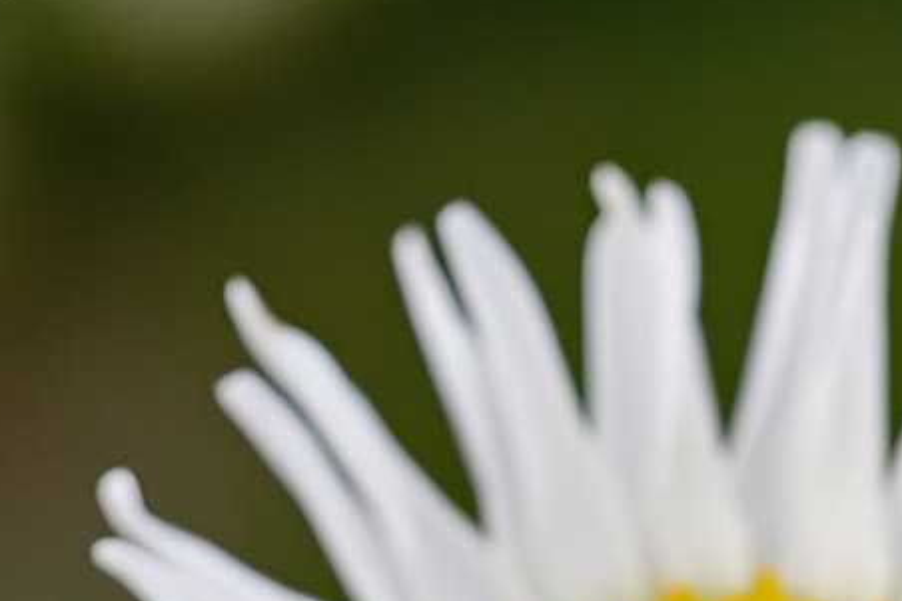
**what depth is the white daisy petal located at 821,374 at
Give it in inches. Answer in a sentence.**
The z-distance from the camera to the white daisy petal located at 821,374 is 3.7 inches.

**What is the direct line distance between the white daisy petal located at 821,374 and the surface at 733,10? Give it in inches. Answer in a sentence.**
The 3D distance between the white daisy petal located at 821,374 and the surface at 733,10 comes to 2.0 inches.

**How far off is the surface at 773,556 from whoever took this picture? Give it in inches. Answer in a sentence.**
The distance between the lens and the surface at 773,556 is 3.8 inches.

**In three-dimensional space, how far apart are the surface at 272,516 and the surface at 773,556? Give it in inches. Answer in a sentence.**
In the real scene, the surface at 272,516 and the surface at 773,556 are separated by 2.0 inches, point to point.

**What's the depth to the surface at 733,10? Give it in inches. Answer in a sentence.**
Along the camera's viewing axis, the surface at 733,10 is 5.5 inches out.

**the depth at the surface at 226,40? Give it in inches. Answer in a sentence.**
Along the camera's viewing axis, the surface at 226,40 is 5.5 inches out.

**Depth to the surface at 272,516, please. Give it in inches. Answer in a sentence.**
The depth of the surface at 272,516 is 5.5 inches.

